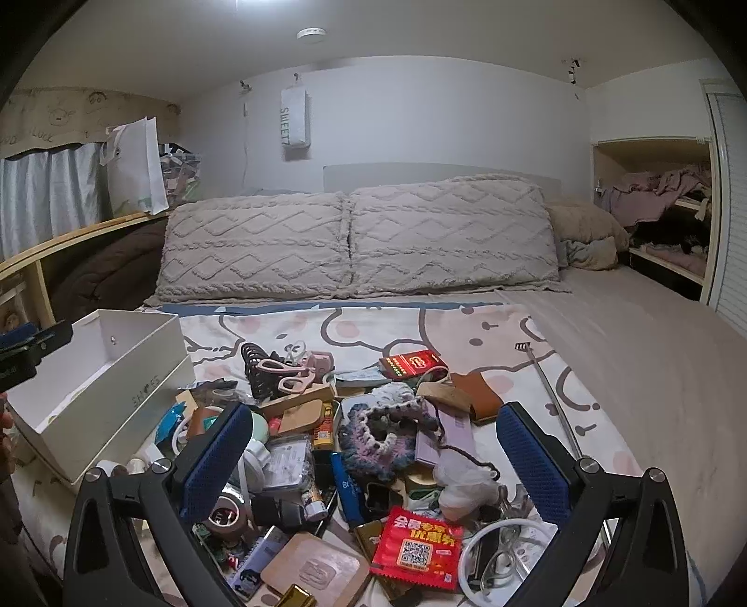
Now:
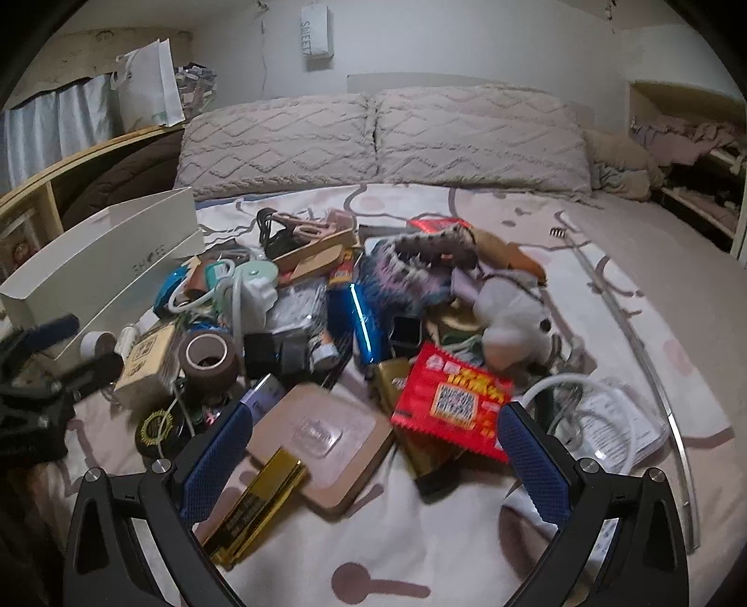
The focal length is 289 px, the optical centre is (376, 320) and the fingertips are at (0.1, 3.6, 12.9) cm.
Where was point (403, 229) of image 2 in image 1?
[375, 371]
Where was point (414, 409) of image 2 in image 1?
[385, 562]
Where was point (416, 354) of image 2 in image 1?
[386, 515]
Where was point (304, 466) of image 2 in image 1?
[312, 597]
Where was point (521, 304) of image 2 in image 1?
[469, 474]
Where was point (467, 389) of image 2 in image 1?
[425, 541]
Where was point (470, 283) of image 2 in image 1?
[432, 443]
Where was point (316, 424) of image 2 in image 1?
[316, 566]
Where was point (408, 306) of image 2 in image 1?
[380, 473]
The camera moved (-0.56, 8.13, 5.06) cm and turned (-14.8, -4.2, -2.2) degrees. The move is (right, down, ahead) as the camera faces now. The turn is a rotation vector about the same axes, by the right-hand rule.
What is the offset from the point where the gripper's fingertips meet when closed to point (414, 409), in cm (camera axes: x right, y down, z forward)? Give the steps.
In image 1: (385, 562)
Lens distortion: too large to triangulate
Depth ≈ 13.5 cm
Right of the camera ≈ 1.9 cm
Down from the camera ≈ 4.3 cm
From the fingertips = (right, down, depth) - fingertips = (1.9, 4.3, 13.5) - (0.1, 3.6, 12.9) = (1.8, 0.7, 0.6) cm
If I closed now, would that point be between the fingertips? yes
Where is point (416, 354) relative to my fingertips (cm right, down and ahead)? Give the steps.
In image 1: (386, 515)
Lens distortion: too large to triangulate
Depth ≈ 17.5 cm
Right of the camera = (x - centre x) · depth / focal length = (416 - 376) · 17.5 / 289 = 2.4 cm
Down from the camera = (y - centre y) · depth / focal length = (354 - 320) · 17.5 / 289 = 2.1 cm
From the fingertips = (right, down, depth) - fingertips = (2.4, 2.1, 17.5) - (0.1, 3.6, 12.9) = (2.3, -1.5, 4.6) cm
If I closed now, would that point be between the fingertips? no
